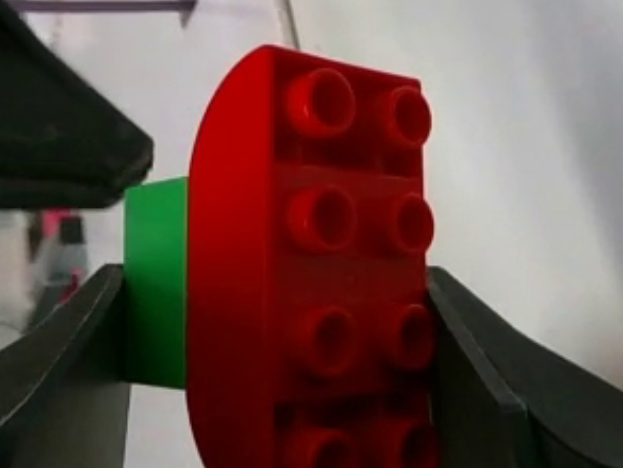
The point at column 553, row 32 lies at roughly 224mm from the camera.
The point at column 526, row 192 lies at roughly 239mm from the camera.
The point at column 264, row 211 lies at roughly 109mm from the camera.
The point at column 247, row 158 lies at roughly 112mm from the camera.
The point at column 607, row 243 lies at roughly 214mm from the camera.
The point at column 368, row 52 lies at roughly 313mm from the camera.
